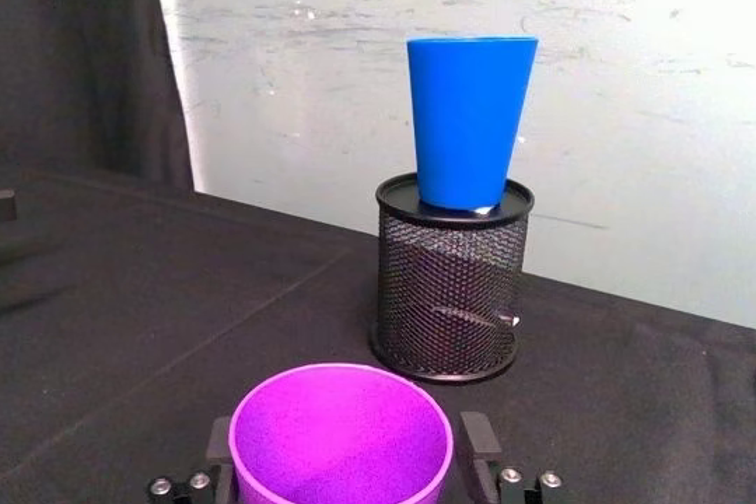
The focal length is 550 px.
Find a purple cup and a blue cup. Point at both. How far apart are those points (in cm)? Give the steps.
Purple cup: pixel (340, 447), depth ~ 16.8 cm
Blue cup: pixel (468, 80), depth ~ 25.4 cm
Gap in the image plane ~ 15.4 cm
Depth gap = 25.4 - 16.8 = 8.6 cm
Total distance = sqrt(gap in the image plane**2 + depth gap**2) = sqrt(15.4**2 + 8.6**2) = 17.6 cm
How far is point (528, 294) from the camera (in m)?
0.403
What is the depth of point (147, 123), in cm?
97.4
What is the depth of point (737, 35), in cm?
50.8
